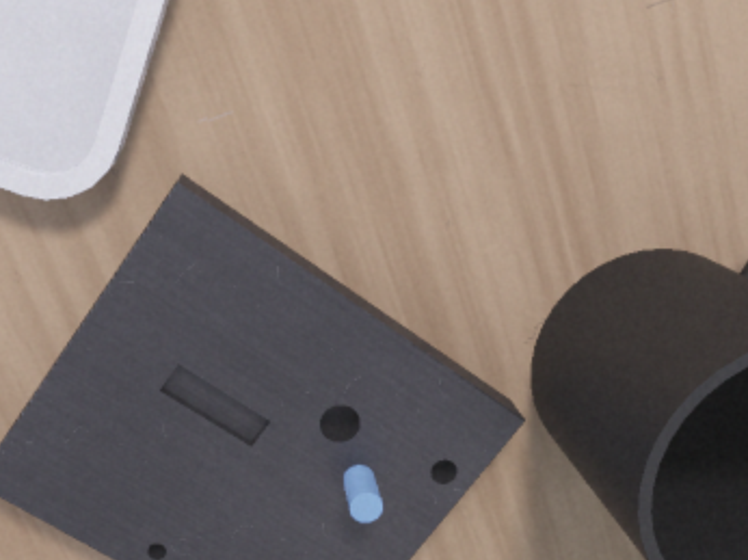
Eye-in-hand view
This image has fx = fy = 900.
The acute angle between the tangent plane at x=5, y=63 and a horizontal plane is 0°.
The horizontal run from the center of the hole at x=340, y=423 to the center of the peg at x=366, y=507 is 2 cm.
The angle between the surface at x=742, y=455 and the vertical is 0°.
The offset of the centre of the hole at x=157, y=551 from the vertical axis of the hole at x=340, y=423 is 7 cm.
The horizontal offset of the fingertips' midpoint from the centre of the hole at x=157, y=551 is 5 cm.
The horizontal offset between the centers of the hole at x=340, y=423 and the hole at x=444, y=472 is 4 cm.
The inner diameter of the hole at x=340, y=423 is 1 cm.
